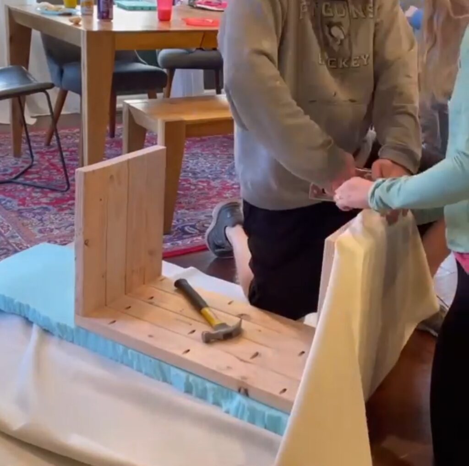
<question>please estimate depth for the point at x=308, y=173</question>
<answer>Around 349.9 cm.</answer>
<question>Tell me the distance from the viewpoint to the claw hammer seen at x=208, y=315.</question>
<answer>Depth: 371.7 cm.</answer>
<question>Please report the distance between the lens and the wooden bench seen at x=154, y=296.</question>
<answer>Maybe 390.4 cm.</answer>
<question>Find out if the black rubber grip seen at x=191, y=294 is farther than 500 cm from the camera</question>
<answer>No.</answer>
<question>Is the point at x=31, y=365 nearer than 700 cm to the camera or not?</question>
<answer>Yes.</answer>
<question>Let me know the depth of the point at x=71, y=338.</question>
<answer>Roughly 382.0 cm.</answer>
